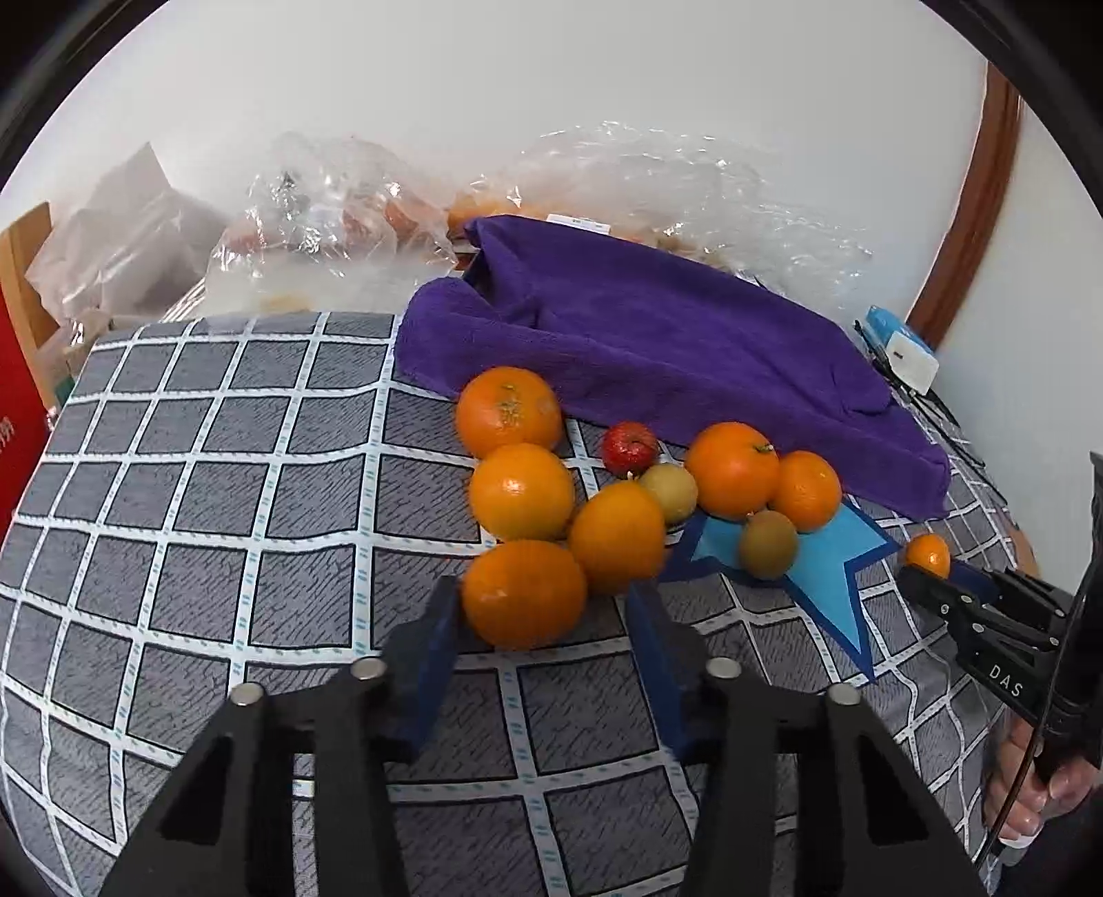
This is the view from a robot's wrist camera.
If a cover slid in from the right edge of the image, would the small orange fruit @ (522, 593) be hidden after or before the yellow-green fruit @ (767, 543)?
After

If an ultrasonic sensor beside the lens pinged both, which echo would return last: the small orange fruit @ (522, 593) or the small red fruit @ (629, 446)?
The small red fruit

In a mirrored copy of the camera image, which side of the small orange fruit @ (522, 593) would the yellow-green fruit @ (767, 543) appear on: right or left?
Left

